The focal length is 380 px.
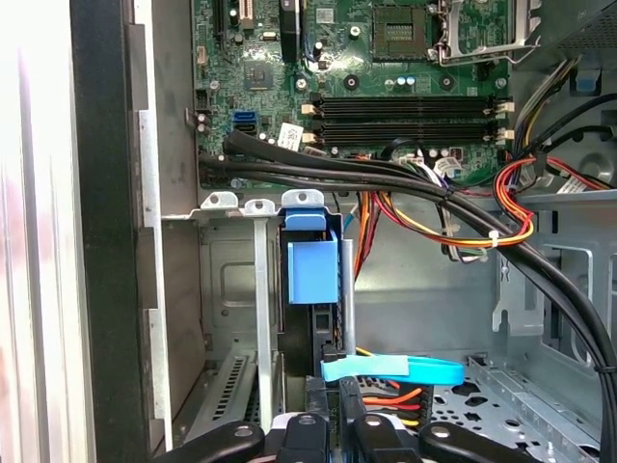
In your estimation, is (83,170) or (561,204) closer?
(83,170)

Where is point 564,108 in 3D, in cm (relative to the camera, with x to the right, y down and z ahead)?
(20.9, -10.4, 30.9)

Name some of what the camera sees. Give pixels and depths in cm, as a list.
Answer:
- disk (310,290): 16.0 cm

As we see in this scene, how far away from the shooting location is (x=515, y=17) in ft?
0.91

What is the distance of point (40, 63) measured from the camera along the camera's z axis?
0.14m

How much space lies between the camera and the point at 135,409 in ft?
0.47

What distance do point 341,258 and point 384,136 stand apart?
15.5 cm

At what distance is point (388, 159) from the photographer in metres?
0.28

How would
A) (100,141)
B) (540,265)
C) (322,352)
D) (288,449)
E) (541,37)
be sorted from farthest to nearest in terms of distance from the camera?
(541,37), (540,265), (322,352), (100,141), (288,449)

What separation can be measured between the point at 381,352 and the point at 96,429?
23.2 centimetres

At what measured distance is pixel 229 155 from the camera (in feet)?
0.92

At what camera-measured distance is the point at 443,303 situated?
326mm

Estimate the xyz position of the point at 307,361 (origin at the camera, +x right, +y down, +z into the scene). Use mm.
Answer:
(-1, 55, 166)

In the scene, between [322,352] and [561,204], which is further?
[561,204]

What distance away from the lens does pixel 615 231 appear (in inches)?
8.03

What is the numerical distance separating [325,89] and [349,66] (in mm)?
26

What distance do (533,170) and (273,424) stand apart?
0.27 metres

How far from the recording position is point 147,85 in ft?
0.47
